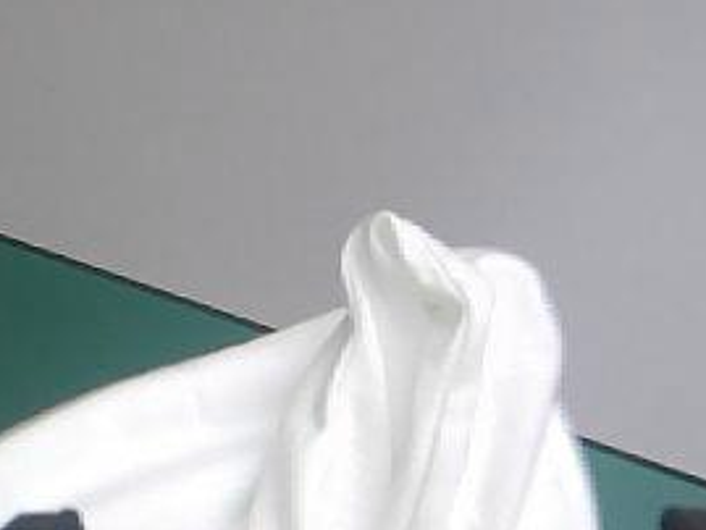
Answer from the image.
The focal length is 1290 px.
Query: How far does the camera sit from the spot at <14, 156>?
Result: I'd estimate 37.6 cm.
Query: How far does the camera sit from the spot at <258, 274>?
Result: I'd estimate 35.1 cm.
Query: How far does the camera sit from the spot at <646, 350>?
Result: I'd estimate 34.0 cm.
